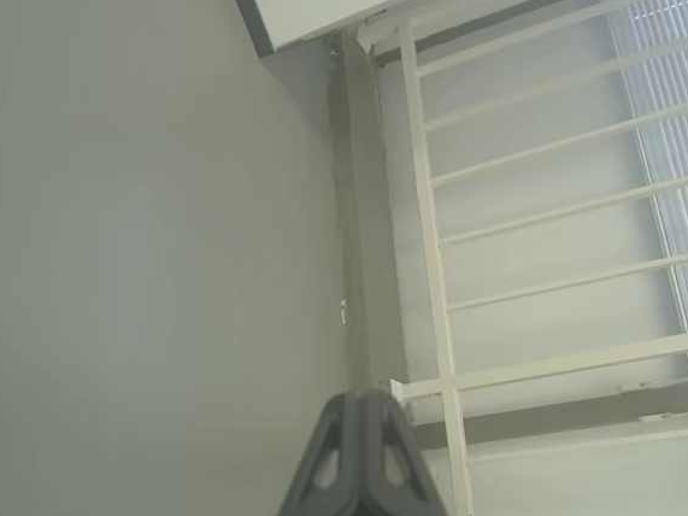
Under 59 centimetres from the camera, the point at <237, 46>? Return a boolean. false
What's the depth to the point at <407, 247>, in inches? 51.9
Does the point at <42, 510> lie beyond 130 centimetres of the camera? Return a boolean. false
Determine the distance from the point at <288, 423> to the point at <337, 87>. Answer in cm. 82.8
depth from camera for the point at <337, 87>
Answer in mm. 1455
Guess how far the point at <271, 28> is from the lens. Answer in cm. 122.3
